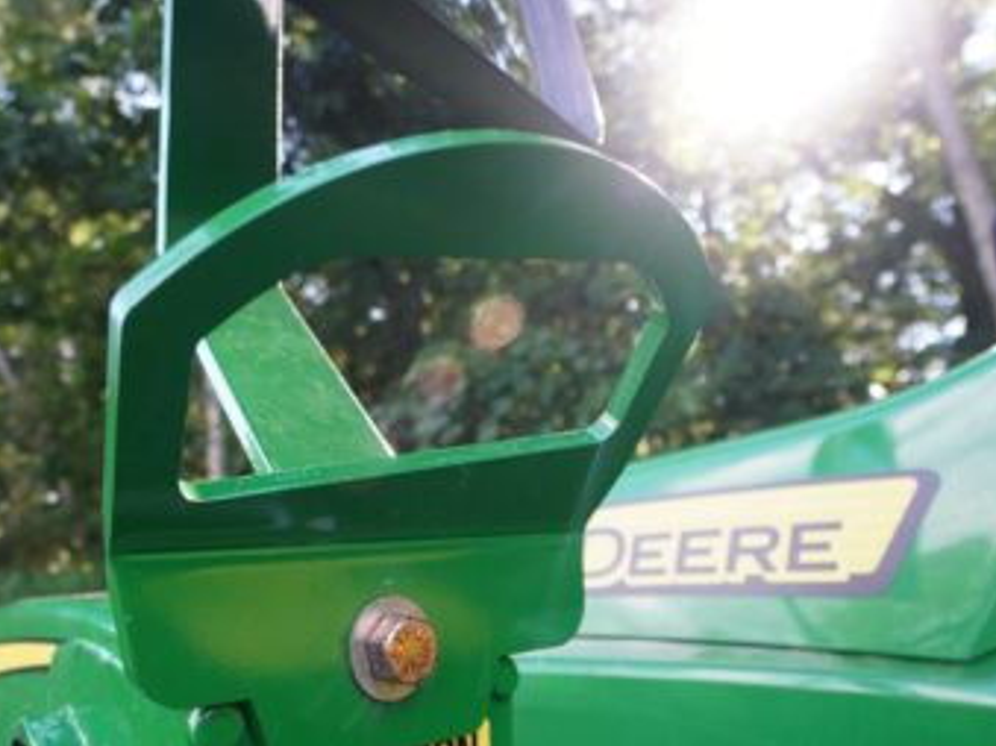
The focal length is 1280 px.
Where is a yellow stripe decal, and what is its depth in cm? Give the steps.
Location: (759, 538)
Opposite edges: (586, 556), (921, 521)
Size in pixels = √((921 − 586)² + (556 − 521)²) = 337 px
True size ≈ 16.3 cm
Distance from the camera = focal length × true size / size in pixels = 1280 × 16.3 / 337 = 61.9 cm
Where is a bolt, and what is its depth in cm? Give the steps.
Location: (392, 647)
Opposite edges: (386, 700), (398, 597)
Size in pixels = √((398 − 386)² + (700 − 597)²) = 104 px
True size ≈ 3.0 cm
Distance from the camera = focal length × true size / size in pixels = 1280 × 3.0 / 104 = 36.9 cm
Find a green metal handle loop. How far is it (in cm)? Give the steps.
Location: (377, 515)
Opposite edges: (195, 703), (577, 145)
Size in pixels = √((577 − 195)² + (703 − 145)²) = 676 px
True size ≈ 18.3 cm
Distance from the camera = focal length × true size / size in pixels = 1280 × 18.3 / 676 = 34.7 cm
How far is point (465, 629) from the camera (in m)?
0.40
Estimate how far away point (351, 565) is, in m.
0.36
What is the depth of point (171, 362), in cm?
30.1
